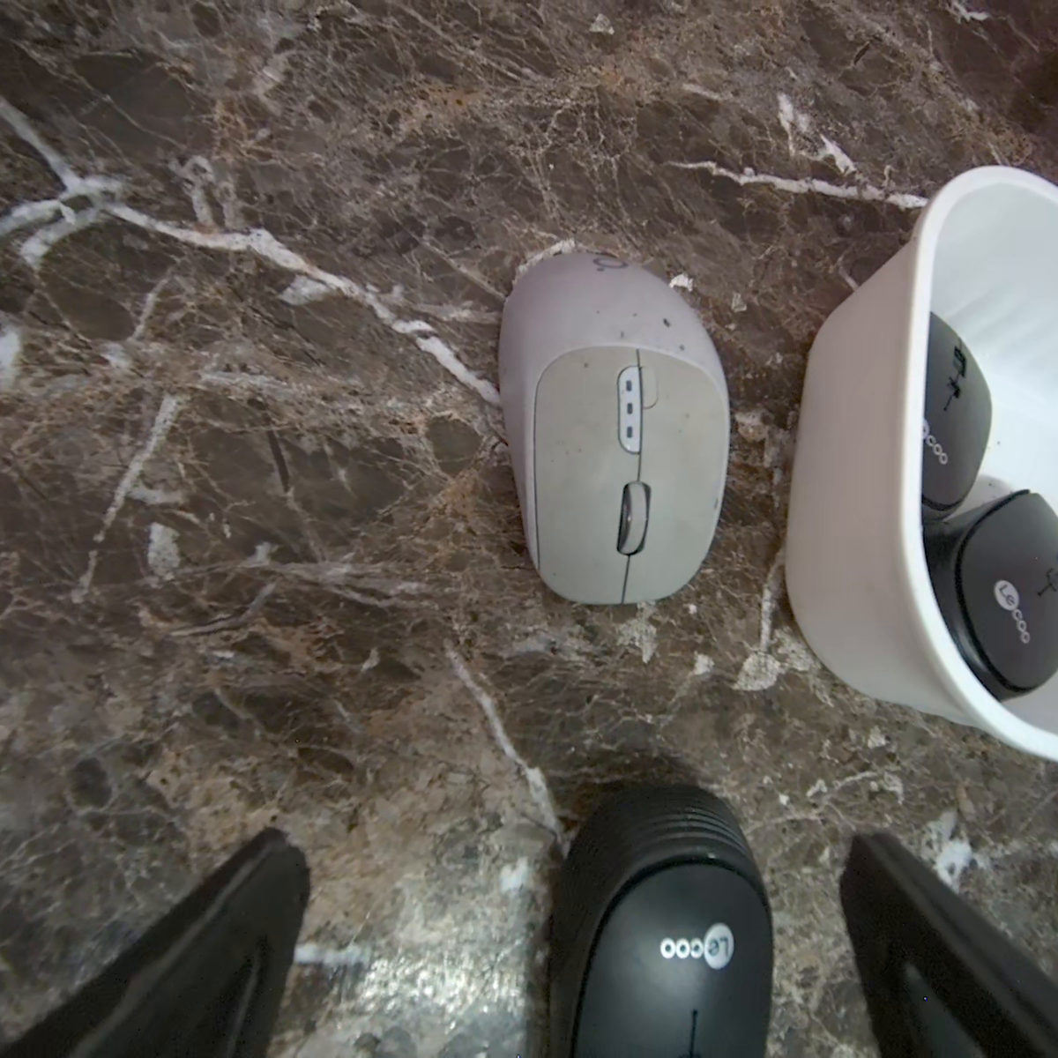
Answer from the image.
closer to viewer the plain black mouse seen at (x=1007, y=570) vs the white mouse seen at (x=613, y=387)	The white mouse
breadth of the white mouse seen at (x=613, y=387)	6 cm
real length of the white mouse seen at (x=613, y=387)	10 cm
